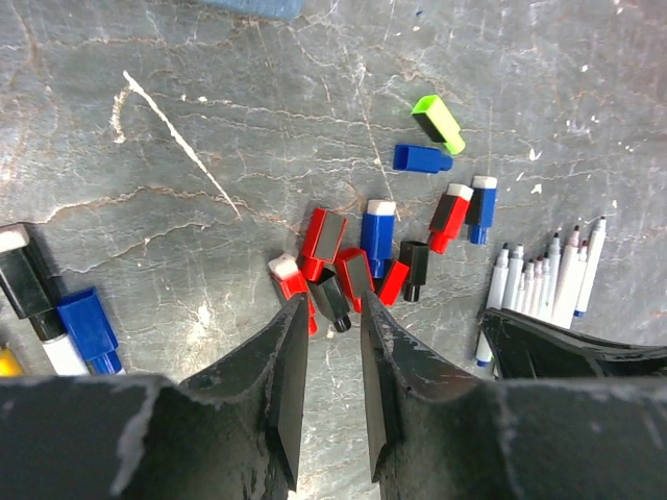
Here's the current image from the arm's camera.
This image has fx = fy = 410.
lateral correction for the blue cap at (79, 309): left
